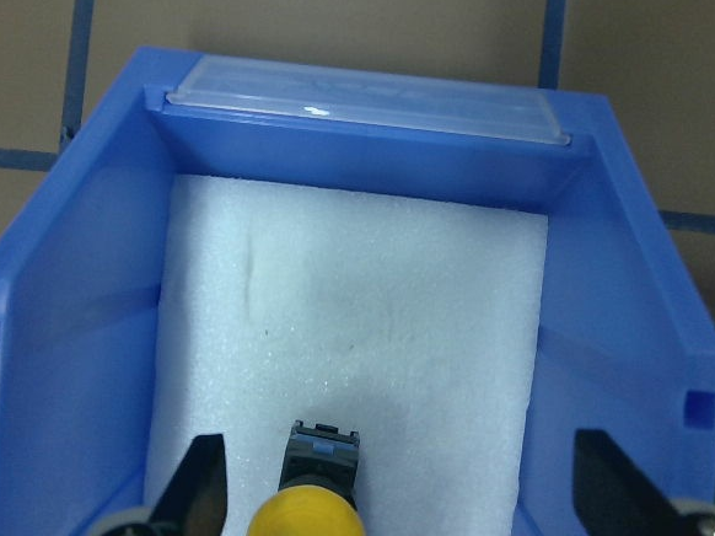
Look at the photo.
1. Distance between end-effector fingertips and the yellow button in mm?
about 42 millimetres
